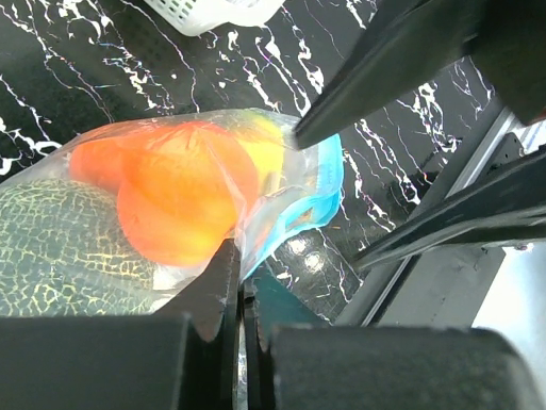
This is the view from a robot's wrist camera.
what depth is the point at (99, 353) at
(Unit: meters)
0.032 m.

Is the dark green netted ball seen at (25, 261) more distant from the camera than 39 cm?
No.

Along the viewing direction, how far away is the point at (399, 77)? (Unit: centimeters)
15.6 cm.

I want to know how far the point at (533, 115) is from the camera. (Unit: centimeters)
15.3 cm.

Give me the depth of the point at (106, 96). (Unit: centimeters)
34.1 cm.

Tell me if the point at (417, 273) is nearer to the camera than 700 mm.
Yes.

